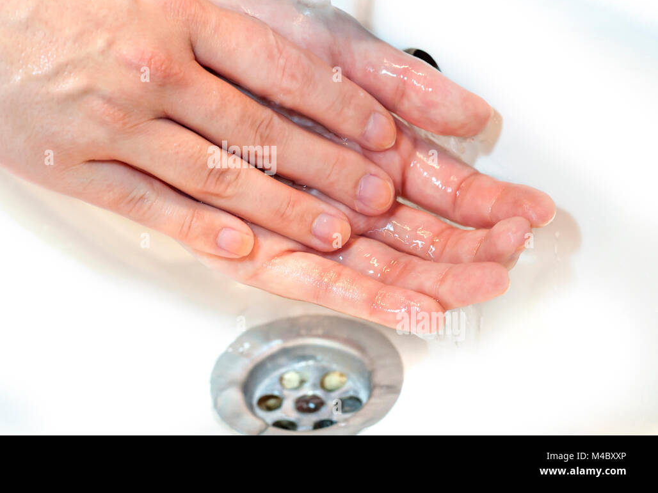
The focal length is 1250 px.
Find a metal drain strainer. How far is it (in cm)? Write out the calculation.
Position in the image: (307, 376)
Endpoints: (210, 387), (402, 368)
Size in the image = √((402 − 210)² + (387 − 368)²) = 193 px
True size ≈ 6.5 cm
Distance from the camera = focal length × true size / size in the image = 1250 × 6.5 / 193 = 42.1 cm
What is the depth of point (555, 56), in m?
0.400
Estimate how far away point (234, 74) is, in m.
0.417
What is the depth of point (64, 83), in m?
0.396
